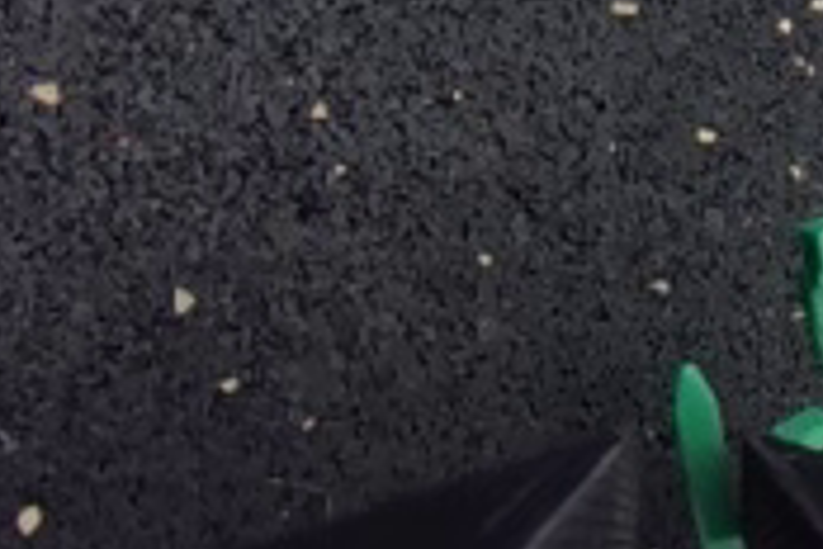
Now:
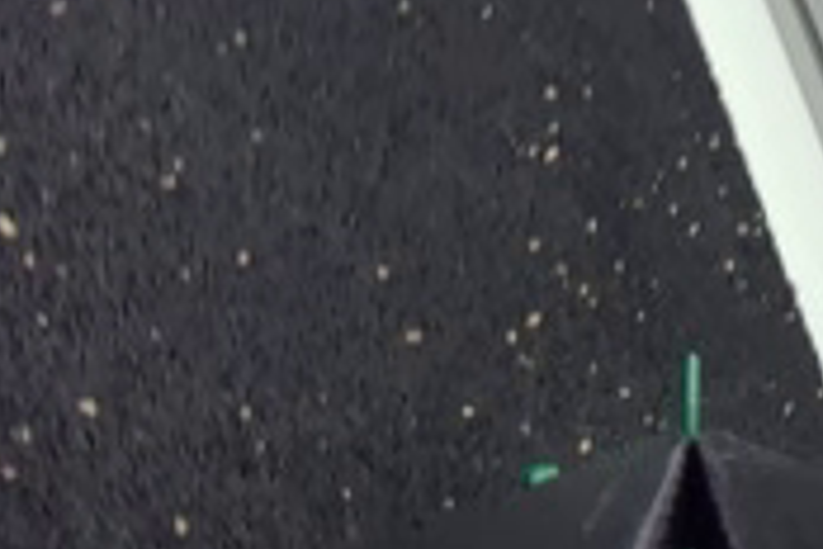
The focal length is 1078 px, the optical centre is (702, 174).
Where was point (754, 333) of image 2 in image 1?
out of view
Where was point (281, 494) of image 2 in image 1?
[367, 253]
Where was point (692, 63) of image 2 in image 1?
out of view
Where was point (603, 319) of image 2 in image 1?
out of view
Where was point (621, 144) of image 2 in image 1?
out of view
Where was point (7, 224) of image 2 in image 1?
out of view
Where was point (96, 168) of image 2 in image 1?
out of view
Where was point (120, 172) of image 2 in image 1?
out of view
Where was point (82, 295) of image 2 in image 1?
out of view
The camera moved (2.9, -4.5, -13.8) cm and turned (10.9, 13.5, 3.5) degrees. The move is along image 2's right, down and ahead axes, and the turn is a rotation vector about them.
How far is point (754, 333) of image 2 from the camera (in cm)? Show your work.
Same point in image 1: out of view, so can't triangulate
Estimated depth: about 46.4 cm
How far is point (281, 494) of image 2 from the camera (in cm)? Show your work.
Same point in image 1: (367, 253)
Lens distortion: too large to triangulate
Estimated depth: about 29.7 cm
